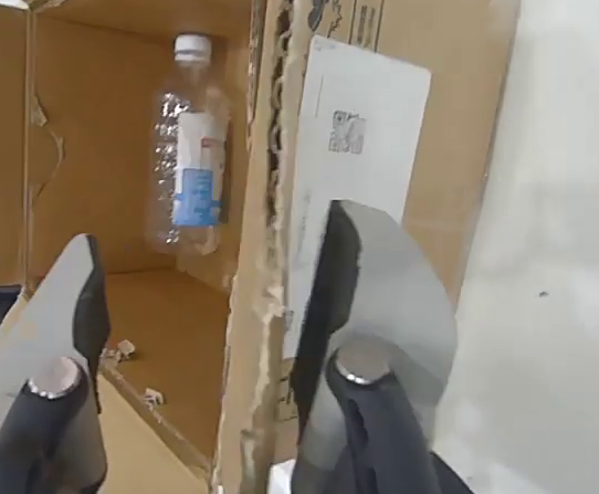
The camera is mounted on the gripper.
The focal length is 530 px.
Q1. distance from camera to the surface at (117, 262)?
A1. 49.2 cm

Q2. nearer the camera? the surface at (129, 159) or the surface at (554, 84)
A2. the surface at (554, 84)

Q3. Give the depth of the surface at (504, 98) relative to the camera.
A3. 28.7 cm

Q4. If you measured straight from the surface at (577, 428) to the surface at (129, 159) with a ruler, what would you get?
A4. 39.6 cm

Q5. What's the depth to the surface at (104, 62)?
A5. 44.3 cm

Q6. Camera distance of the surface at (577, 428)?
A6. 27.0 cm

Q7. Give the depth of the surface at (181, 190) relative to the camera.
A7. 43.5 cm

